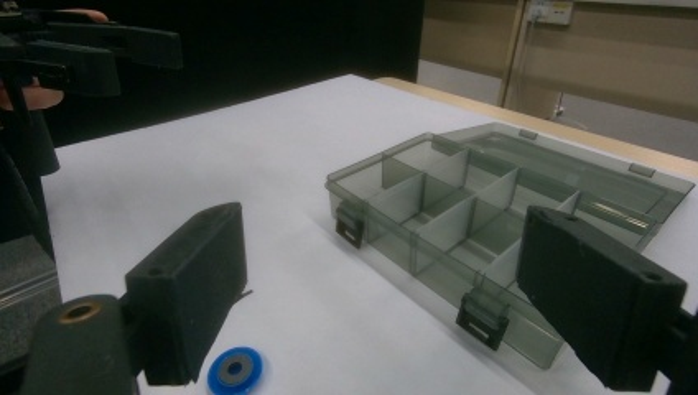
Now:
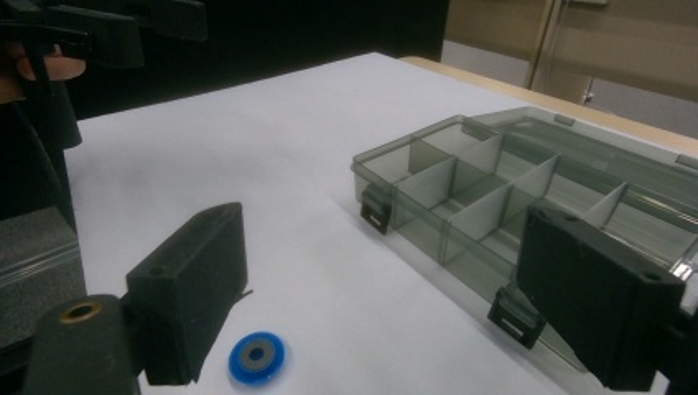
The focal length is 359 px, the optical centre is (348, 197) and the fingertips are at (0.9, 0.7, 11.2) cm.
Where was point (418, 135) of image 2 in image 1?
[389, 153]
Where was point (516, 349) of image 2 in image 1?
[482, 351]
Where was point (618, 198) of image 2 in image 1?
[574, 205]
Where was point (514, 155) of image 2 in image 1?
[480, 169]
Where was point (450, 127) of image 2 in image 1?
[420, 144]
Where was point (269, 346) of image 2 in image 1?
[247, 360]
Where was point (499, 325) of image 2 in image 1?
[467, 329]
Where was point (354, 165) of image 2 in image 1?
[328, 183]
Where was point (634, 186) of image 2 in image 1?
[587, 194]
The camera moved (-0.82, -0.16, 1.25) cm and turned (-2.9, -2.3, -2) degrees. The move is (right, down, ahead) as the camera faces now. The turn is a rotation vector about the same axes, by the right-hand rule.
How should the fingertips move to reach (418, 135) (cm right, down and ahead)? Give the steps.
In image 1: (389, 153)
Lens distortion: small
With the camera's turn undone = (389, 153) rotated by (2.9, 2.3, 2) degrees = (406, 136)
Parallax in x = 406 - 418 = -12 px
Pixels from centre = 406 - 348 = 58 px
Depth = (focal length * move right - pixels from centre * move ahead) / parallax = (359 * (-0.82) - 58 * 1.25) / (-12) = (-294.38 - 72.5) / (-12) = -366.88 / (-12) = 30.6 cm
Right of the camera = (x - centre x) * depth / focal length = (418 - 348) * 30.6 / 359 = 6.0 cm
Down from the camera = (y - centre y) * depth / focal length = (135 - 197) * 30.6 / 359 = -5.3 cm
From the fingertips = (right, down, depth) - fingertips = (6.0, -5.3, 30.6) - (0.9, 0.7, 11.2) = (5.1, -6.0, 19.4) cm
Is that point where the fingertips would close? no
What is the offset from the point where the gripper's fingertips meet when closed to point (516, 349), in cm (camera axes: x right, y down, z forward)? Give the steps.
In image 1: (482, 351)
Lens distortion: small
With the camera's turn undone = (482, 351) rotated by (2.9, 2.3, 2) degrees = (491, 337)
Parallax in x = 491 - 516 = -25 px
Pixels from centre = 491 - 348 = 143 px
Depth = (focal length * move right - pixels from centre * move ahead) / parallax = (359 * (-0.82) - 143 * 1.25) / (-25) = (-294.38 - 178.75) / (-25) = -473.13 / (-25) = 18.9 cm
Right of the camera = (x - centre x) * depth / focal length = (516 - 348) * 18.9 / 359 = 8.8 cm
Down from the camera = (y - centre y) * depth / focal length = (349 - 197) * 18.9 / 359 = 8.0 cm
From the fingertips = (right, down, depth) - fingertips = (8.8, 8.0, 18.9) - (0.9, 0.7, 11.2) = (7.9, 7.3, 7.7) cm
Is that point where the fingertips would close? no
